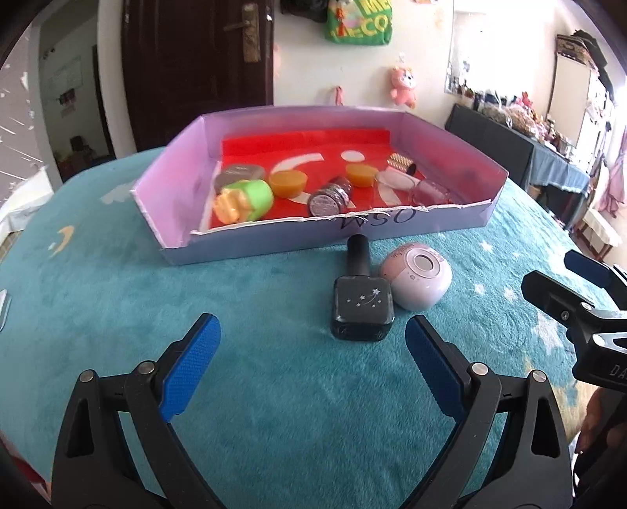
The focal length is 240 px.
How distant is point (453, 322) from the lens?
5.30 inches

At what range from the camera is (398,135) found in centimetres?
34.1

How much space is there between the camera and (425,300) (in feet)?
0.426

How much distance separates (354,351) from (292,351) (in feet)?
0.112

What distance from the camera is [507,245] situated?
0.192 meters

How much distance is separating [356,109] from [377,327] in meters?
0.311

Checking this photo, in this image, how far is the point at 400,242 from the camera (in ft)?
0.622

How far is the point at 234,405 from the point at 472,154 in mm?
309

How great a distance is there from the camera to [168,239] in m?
0.158

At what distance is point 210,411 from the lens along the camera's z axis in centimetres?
9.4

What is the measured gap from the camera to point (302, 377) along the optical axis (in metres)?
0.112

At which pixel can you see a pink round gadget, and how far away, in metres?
(417, 280), 0.132 metres

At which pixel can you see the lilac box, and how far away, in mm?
(274, 242), 160 mm

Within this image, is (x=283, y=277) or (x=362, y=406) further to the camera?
(x=283, y=277)

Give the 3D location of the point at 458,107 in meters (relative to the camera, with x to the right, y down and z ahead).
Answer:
(0.896, -0.871, 1.085)

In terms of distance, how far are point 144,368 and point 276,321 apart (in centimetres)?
8.3

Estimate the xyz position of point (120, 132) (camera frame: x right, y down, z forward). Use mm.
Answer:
(-1090, -673, 935)

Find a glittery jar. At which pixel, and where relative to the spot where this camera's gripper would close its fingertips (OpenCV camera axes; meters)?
(327, 199), offset (0.012, -0.073, 0.053)

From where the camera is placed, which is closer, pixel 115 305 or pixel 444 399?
pixel 444 399

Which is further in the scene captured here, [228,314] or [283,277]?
[283,277]

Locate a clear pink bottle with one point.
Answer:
[428, 191]
